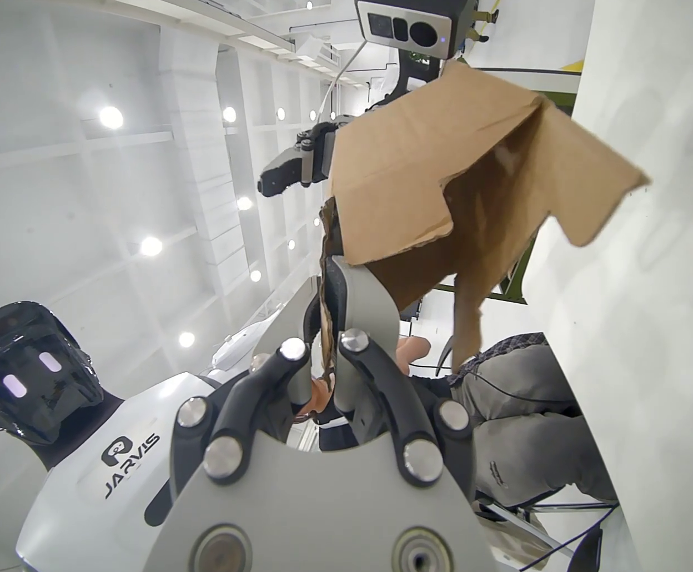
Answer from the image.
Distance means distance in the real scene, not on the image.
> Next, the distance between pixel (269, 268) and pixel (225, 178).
~6.9 ft
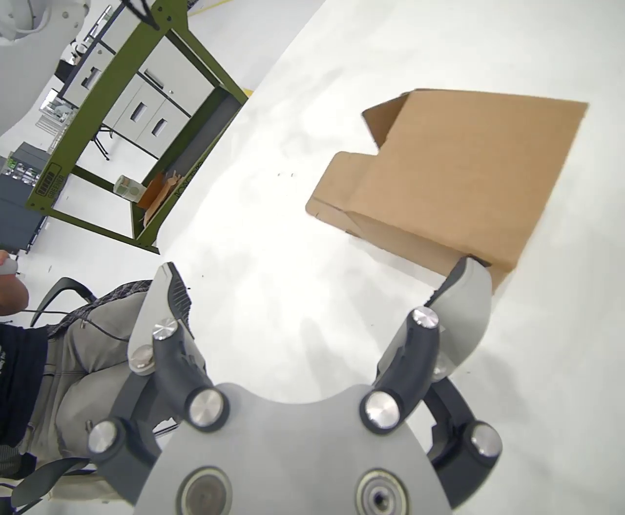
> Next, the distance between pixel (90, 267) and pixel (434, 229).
~9.9 ft
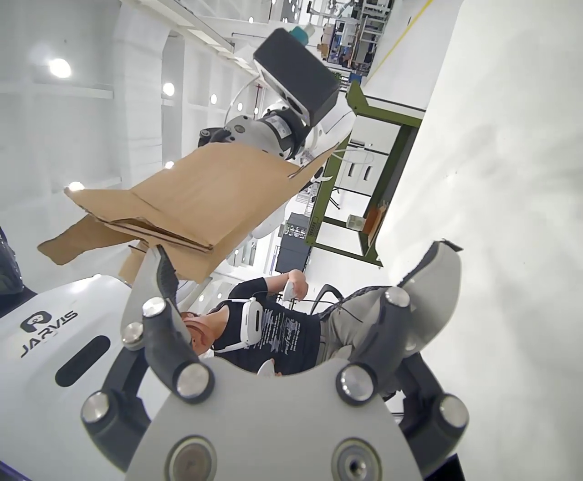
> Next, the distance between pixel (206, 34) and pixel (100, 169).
~11.0 ft
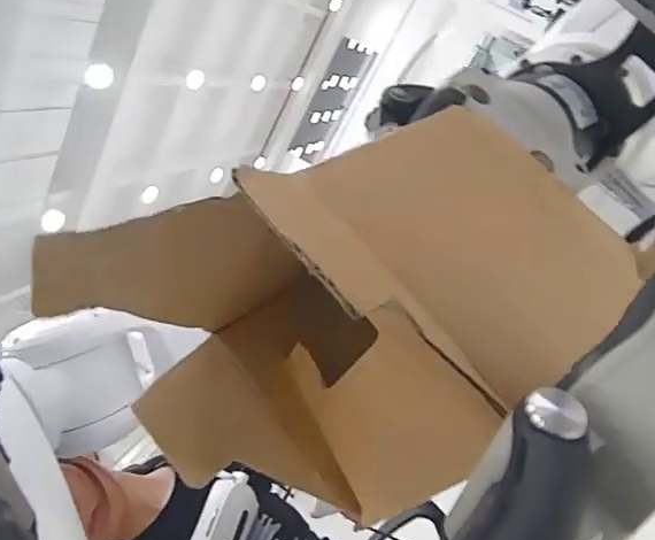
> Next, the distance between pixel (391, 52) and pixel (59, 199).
~14.8 ft
